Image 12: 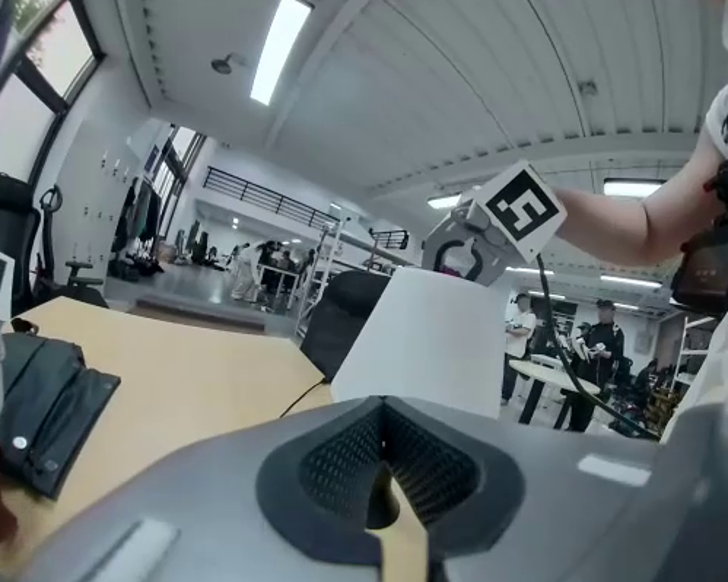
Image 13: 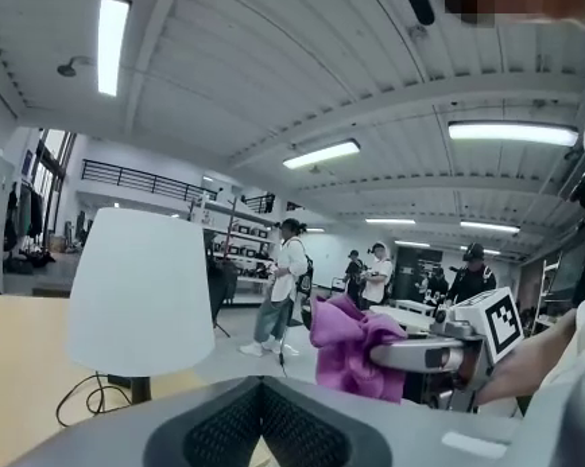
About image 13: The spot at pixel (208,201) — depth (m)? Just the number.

3.07

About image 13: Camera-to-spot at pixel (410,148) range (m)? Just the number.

2.72

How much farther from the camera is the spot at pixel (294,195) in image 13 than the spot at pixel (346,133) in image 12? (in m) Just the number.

2.45

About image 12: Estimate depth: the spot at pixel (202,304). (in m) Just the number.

2.64

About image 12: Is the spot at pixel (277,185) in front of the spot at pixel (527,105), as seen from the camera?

no

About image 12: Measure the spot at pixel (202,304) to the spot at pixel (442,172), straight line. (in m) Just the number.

3.62

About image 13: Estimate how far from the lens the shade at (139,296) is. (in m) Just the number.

0.16

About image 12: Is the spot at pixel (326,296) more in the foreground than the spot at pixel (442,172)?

yes

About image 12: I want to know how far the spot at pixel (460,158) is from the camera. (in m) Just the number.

2.23

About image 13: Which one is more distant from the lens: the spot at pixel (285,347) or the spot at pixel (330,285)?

spot at pixel (330,285)

